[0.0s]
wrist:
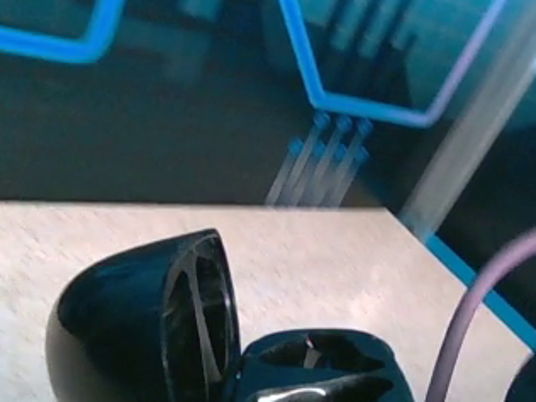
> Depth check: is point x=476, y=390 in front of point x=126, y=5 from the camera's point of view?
nope
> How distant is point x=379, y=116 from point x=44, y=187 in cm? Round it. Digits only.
40
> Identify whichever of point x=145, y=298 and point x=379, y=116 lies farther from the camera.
point x=379, y=116
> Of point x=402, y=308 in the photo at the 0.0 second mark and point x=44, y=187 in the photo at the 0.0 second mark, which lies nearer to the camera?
point x=44, y=187 in the photo at the 0.0 second mark
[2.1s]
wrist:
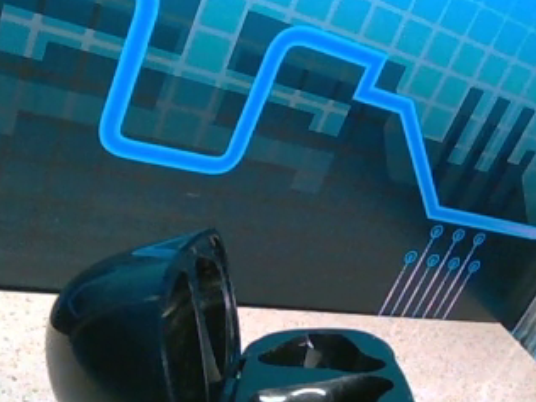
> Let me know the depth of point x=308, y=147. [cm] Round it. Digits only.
64
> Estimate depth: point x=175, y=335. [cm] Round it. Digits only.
7
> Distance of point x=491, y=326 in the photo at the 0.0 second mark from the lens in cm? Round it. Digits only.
78
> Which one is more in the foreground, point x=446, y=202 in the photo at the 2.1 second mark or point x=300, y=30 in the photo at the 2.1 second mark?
point x=300, y=30 in the photo at the 2.1 second mark
